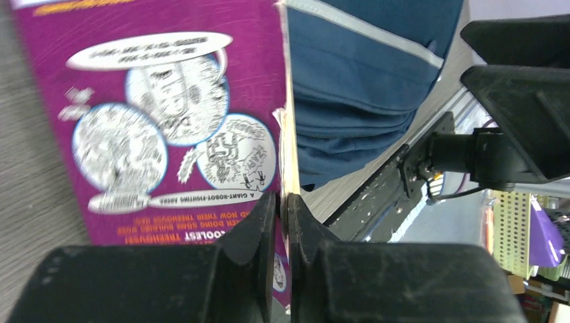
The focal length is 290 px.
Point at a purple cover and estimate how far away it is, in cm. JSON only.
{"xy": [159, 70], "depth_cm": 13.7}
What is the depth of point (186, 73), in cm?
13.8
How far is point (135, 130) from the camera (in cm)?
14.2
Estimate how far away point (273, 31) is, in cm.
14.1
